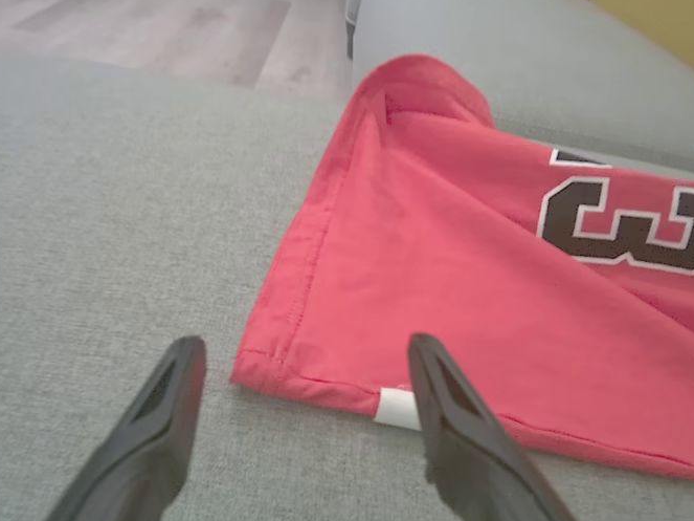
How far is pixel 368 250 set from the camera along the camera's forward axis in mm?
246

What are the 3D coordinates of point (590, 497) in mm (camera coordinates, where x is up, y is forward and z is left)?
(-83, 178, -86)

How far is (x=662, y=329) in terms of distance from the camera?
0.747ft

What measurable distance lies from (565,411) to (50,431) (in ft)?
0.611

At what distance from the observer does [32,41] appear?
1.368m

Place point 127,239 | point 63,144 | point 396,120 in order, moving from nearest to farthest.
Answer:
point 127,239
point 63,144
point 396,120

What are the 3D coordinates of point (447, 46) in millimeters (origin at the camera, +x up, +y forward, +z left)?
(282, 716, -131)

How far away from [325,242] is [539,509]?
190 millimetres

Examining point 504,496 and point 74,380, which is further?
point 74,380

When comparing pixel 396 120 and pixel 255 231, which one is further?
pixel 396 120

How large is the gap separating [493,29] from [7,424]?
2.641 ft

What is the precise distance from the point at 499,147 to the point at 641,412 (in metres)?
0.151

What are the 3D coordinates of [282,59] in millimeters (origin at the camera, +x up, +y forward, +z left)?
(621, 1631, 204)

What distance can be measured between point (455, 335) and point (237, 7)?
6.895 feet

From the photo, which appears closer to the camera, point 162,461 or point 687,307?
point 162,461

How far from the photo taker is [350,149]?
0.292 metres

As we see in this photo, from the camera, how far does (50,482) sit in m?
0.144

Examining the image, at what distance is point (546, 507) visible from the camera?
6.6 cm

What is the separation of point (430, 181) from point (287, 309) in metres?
0.127

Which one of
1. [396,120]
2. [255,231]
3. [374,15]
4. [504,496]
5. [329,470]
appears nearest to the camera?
[504,496]

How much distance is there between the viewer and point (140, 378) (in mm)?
176

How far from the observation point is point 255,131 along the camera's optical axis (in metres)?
0.340

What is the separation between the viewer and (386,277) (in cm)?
23.6
